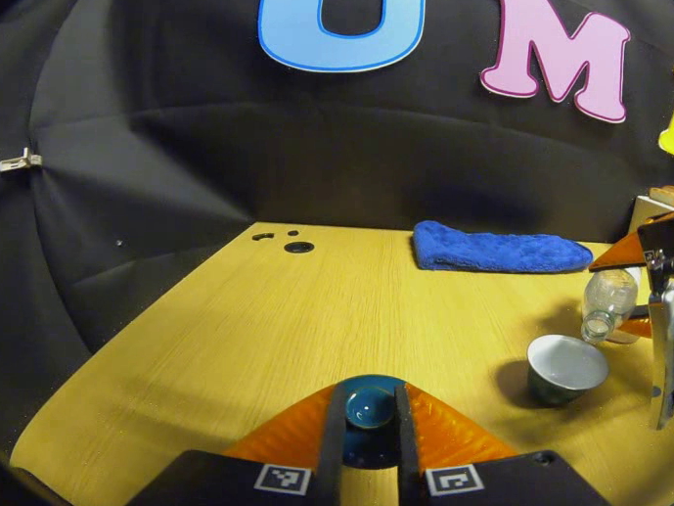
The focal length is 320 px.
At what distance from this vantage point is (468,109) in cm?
46.5

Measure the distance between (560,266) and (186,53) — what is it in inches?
32.35

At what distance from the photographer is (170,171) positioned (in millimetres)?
562

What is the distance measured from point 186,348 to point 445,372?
0.840ft

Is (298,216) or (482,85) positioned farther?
(298,216)

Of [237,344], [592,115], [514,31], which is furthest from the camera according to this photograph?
[592,115]

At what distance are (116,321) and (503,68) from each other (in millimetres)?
952

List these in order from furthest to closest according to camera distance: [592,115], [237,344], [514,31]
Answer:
[592,115]
[514,31]
[237,344]

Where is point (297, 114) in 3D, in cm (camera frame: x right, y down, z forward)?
(-7.5, -28.1, 50.3)

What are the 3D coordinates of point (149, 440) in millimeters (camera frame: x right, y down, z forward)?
(-148, 163, 162)

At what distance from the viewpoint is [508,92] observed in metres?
0.431

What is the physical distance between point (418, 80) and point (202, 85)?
1.295ft

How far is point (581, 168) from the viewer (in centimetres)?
48.0

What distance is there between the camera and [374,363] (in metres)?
0.275

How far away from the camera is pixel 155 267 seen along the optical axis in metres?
0.599

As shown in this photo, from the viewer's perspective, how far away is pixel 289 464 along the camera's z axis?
0.244 ft

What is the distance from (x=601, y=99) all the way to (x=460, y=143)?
354 millimetres

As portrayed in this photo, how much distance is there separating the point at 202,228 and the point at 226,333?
1.341ft

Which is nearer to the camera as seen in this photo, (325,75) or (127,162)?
(325,75)

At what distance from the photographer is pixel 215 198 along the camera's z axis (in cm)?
62.2

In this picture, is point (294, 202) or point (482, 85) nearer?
point (482, 85)

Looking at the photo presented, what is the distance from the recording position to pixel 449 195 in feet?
1.865

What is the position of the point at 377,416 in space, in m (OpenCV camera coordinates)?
(0.016, 0.081, 0.117)
